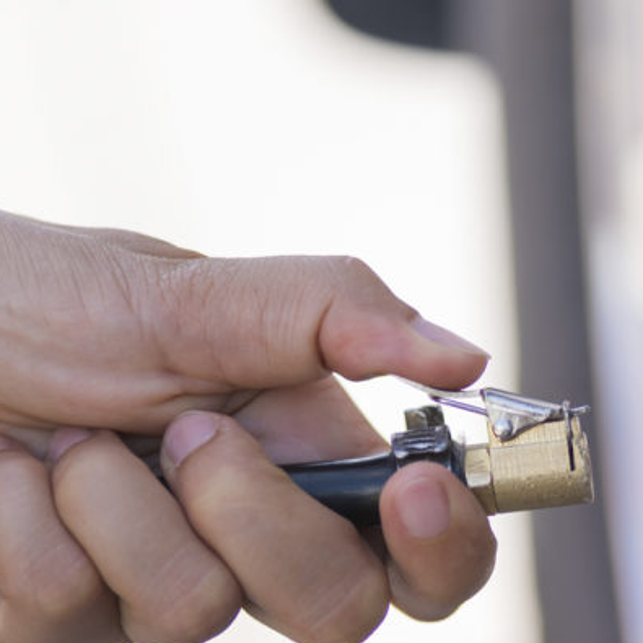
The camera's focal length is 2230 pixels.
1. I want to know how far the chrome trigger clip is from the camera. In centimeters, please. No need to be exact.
About 41 cm.
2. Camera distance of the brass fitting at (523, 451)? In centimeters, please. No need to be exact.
Close to 41 cm.
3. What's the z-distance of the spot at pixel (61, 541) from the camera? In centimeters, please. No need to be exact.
I'd say 43 cm.
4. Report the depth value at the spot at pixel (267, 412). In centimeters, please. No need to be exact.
The depth is 47 cm.
